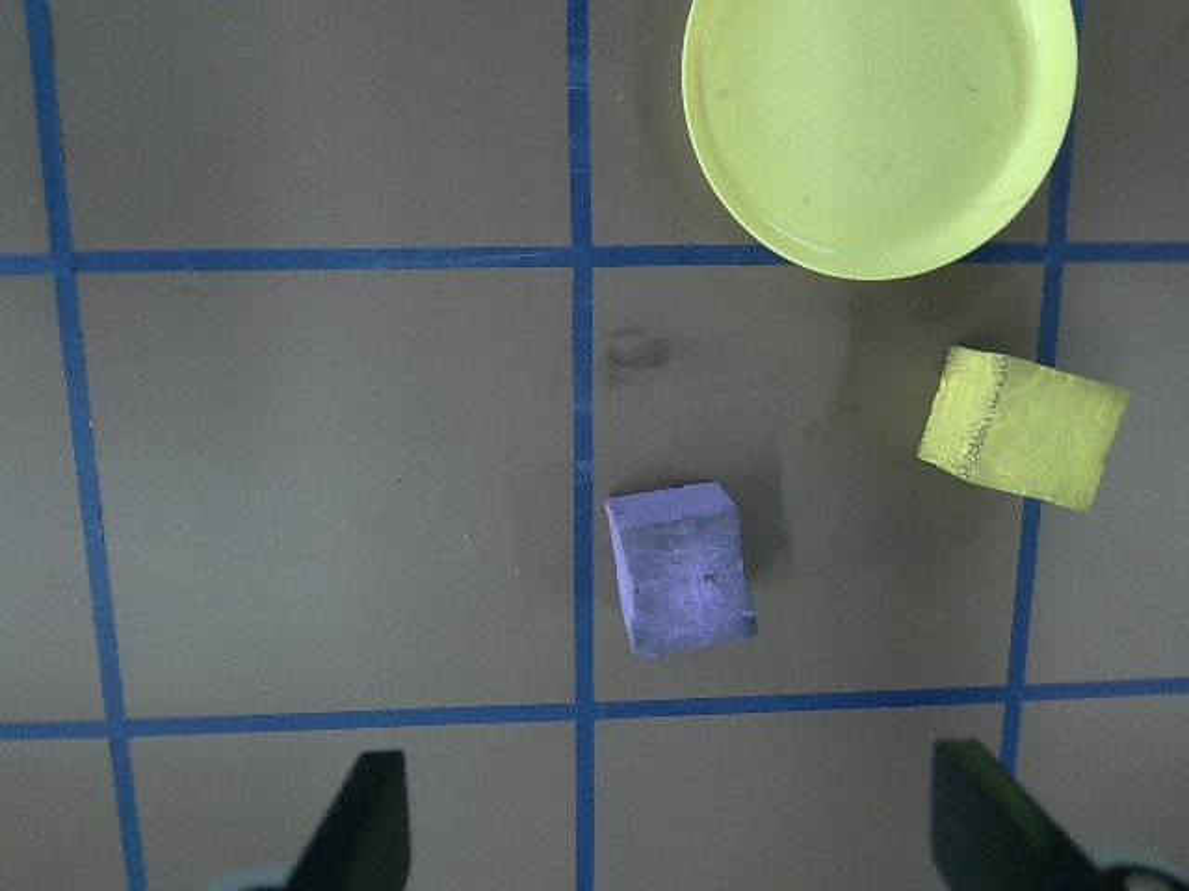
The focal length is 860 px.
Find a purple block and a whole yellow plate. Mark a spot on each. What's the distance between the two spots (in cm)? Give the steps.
Purple block: at (679, 568), depth ≈ 38.4 cm
Whole yellow plate: at (879, 125), depth ≈ 40.7 cm
Offset in the image plane ≈ 22.9 cm
Depth offset = 40.7 − 38.4 = 2.3 cm
Total distance = √(offset in the image plane² + depth offset²) = √(22.9² + 2.3²) = 23.0 cm
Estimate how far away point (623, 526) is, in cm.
38.6
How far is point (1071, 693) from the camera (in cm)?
47.4
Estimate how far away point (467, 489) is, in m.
0.430
